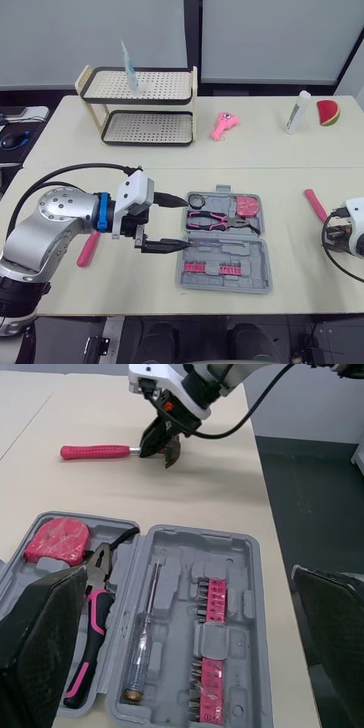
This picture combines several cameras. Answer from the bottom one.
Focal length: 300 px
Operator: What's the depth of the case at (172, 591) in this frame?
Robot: ~277 millimetres
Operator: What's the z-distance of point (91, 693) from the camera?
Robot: ~213 millimetres
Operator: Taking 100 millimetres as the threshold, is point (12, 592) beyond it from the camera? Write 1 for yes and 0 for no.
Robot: 1
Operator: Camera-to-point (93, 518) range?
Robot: ~331 millimetres
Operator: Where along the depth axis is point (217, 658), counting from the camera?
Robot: ~237 millimetres
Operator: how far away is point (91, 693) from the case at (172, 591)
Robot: ~108 millimetres
